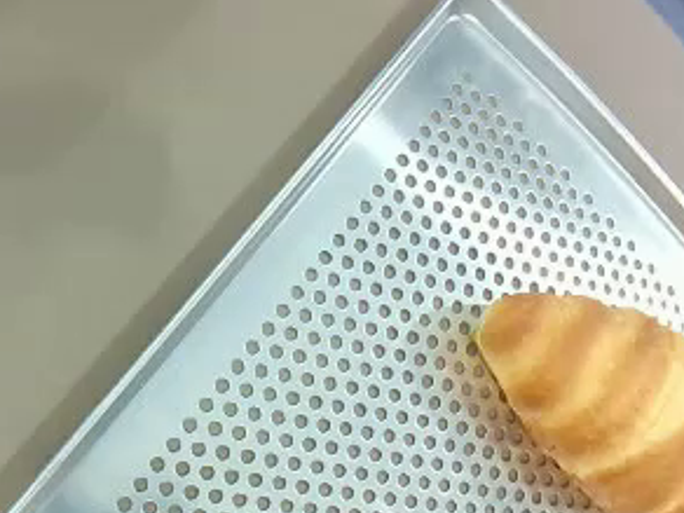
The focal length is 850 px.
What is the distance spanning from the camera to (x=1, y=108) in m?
0.255

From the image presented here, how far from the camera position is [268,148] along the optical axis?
0.942 ft

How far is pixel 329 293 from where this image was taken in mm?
285

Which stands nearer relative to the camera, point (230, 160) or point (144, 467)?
point (144, 467)

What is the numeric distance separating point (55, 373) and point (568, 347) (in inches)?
6.55

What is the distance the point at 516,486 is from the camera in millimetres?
300

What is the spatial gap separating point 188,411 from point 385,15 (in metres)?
0.164

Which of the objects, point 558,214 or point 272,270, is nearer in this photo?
point 272,270

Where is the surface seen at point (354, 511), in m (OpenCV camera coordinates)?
(0.006, 0.085, 0.277)

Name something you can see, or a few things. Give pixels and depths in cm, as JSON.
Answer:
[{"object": "perforated silver metal tray", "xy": [375, 375], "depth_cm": 28.6}]

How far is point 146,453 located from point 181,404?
1.9cm

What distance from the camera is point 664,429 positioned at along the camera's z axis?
271mm

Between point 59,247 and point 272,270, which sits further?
point 272,270

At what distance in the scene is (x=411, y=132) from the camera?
308 millimetres

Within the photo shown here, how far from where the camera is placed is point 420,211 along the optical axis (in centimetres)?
30.4

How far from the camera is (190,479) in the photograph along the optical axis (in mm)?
256

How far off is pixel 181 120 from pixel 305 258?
2.45 inches

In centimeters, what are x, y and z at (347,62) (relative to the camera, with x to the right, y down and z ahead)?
(0.3, -7.1, 30.5)
